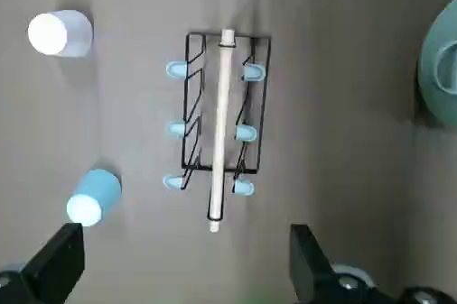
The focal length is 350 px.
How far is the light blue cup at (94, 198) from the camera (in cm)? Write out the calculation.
Actual size ≈ 6.3 cm
Opposite edges: (76, 188), (110, 208)
Size in the image = sqrt((110 - 76)^2 + (208 - 188)^2) = 39 px
Distance = focal length * actual size / size in the image = 350 * 6.3 / 39 = 56.5 cm
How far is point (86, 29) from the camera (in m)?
0.540
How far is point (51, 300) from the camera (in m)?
0.114
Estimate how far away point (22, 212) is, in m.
0.646
